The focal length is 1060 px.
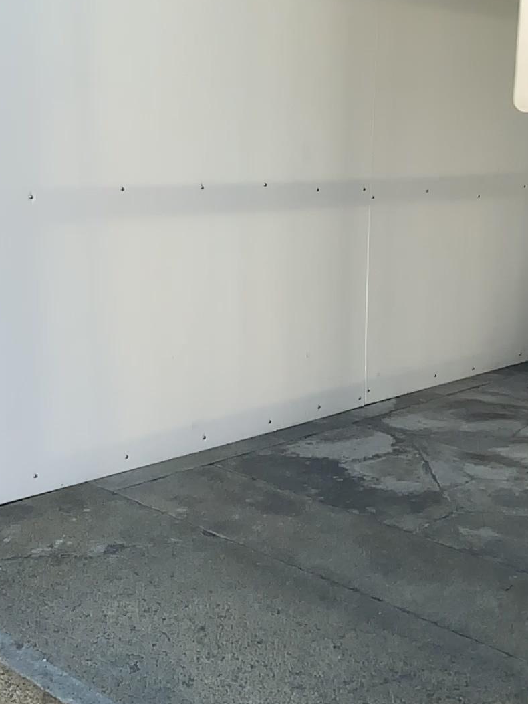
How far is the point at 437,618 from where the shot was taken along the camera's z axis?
9.91ft

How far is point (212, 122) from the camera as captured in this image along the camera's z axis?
428 centimetres

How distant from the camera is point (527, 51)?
4.23 ft

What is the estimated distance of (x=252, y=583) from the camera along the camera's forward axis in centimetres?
322

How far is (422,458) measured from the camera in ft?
14.6

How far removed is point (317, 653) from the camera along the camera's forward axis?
2.81m

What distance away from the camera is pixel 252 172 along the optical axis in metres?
4.50

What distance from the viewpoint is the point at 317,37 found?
4682mm

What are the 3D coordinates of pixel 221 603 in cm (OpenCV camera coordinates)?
(-12, 72, 309)

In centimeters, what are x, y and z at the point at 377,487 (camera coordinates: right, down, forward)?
(43, 51, 408)

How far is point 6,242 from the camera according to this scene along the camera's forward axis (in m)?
3.67

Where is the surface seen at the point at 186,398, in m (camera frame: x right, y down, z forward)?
(-0.32, 0.19, 4.42)
